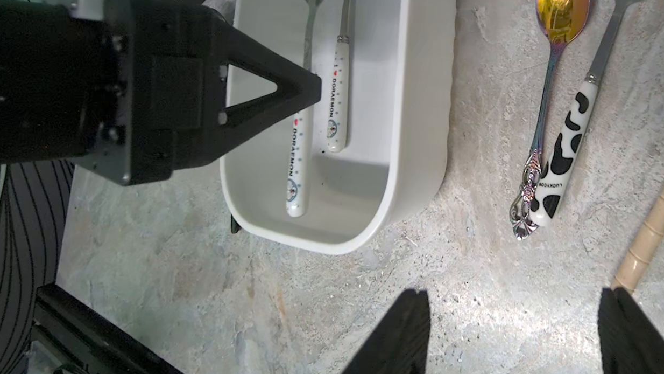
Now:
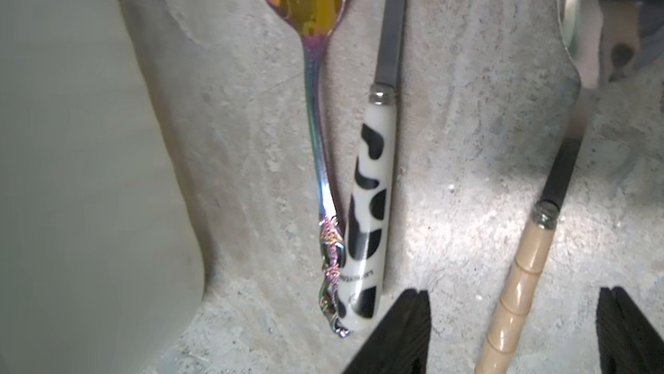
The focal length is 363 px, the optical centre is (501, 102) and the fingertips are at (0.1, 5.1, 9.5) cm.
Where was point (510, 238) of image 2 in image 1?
[655, 187]
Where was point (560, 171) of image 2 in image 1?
out of view
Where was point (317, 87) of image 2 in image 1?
[552, 71]
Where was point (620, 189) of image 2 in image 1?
out of view
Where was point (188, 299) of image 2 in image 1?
[422, 196]
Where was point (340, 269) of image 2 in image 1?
[534, 186]
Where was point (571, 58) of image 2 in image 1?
out of view
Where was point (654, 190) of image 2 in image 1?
out of view
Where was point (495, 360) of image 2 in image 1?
[628, 276]
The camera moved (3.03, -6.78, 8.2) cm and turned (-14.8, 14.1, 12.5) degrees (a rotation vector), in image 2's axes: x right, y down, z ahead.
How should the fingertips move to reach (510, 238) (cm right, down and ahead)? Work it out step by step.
Same point in image 1: (655, 187)
Lens distortion: small
With the camera's turn undone = (655, 187) rotated by (14.8, -14.1, -12.5) degrees = (560, 67)
Disparity in y = 67 − 238 = -171 px
Pixels from centre = 67 − 102 = -35 px
Depth = (focal length × move down − pixels from centre × move ahead) ÷ disparity = (363 × (-6.78) − (-35) × 8.2) ÷ (-171) = (-2461.14 − (-287)) ÷ (-171) = -2174.14 ÷ (-171) = 12.7 cm
Right of the camera ≈ 0.3 cm
Down from the camera ≈ 4.5 cm
Offset = (right, down, depth) − fingertips = (0.3, 4.5, 12.7) − (0.1, 5.1, 9.5) = (0.2, -0.6, 3.2) cm
Is that point where the fingertips would close? no
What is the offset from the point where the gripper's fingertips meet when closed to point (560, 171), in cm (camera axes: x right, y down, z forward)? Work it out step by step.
Same point in image 1: out of view, so can't triangulate
Depth by eye ≈ 11.5 cm
Right of the camera ≈ 1.9 cm
Down from the camera ≈ 2.0 cm
Offset = (right, down, depth) − fingertips = (1.9, 2.0, 11.5) − (0.1, 5.1, 9.5) = (1.8, -3.1, 2.0) cm
Is that point where the fingertips would close? no
